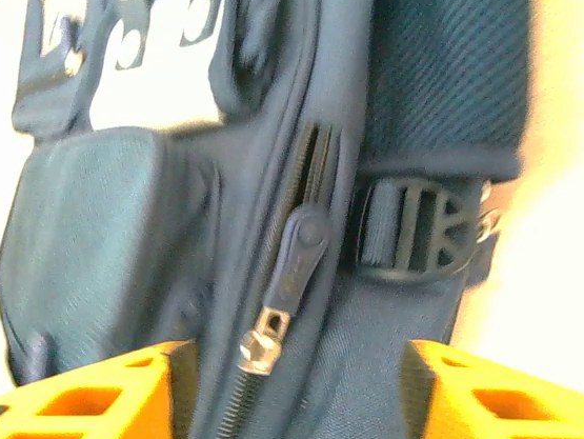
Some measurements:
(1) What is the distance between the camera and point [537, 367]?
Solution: ~15.1 centimetres
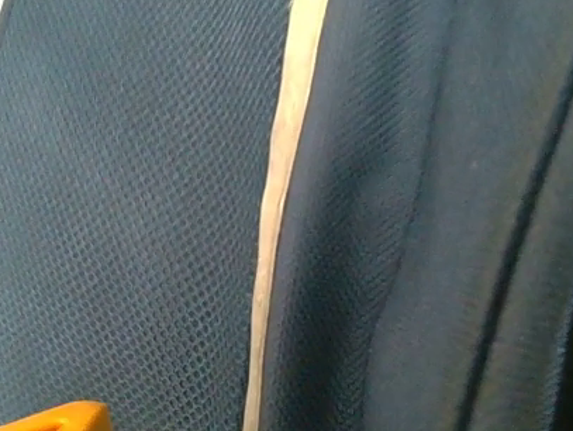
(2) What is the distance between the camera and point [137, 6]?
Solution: ~12.7 centimetres
